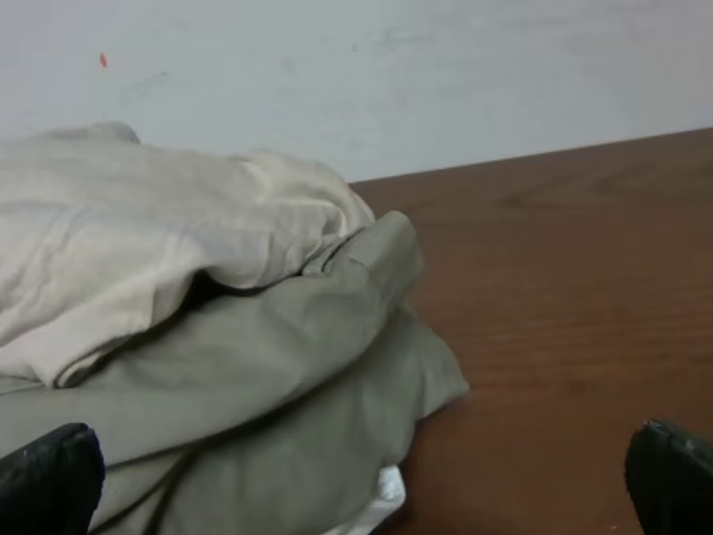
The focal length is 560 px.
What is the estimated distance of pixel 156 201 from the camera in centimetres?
23.1

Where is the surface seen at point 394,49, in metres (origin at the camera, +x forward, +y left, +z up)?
(0.558, -0.038, 0.220)

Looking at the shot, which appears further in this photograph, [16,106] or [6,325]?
[16,106]

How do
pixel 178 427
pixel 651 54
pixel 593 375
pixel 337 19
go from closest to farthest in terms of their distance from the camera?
1. pixel 178 427
2. pixel 593 375
3. pixel 337 19
4. pixel 651 54

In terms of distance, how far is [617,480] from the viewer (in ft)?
0.890

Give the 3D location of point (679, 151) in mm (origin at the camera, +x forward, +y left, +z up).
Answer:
(577, -340, 123)

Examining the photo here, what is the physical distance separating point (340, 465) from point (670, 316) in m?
0.262

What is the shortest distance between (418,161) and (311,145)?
4.71 inches

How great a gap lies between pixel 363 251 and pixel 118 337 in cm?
10.4

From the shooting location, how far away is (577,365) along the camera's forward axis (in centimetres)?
34.0

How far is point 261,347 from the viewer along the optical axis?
19.9 cm

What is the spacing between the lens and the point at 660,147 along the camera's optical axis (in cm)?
59.3

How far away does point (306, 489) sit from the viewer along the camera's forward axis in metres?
0.209

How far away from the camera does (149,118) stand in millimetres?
573

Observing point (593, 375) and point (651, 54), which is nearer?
point (593, 375)

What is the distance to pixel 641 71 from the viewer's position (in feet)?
1.935

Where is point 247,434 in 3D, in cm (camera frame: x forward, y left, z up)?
(20.5, 3.9, -6.0)

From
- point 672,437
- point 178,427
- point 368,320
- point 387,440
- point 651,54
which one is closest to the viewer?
point 672,437

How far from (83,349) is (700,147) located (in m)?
0.623

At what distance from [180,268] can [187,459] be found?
6.2cm

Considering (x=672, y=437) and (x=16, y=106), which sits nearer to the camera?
(x=672, y=437)

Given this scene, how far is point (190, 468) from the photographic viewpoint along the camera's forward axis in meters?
0.187

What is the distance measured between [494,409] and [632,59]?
0.455m
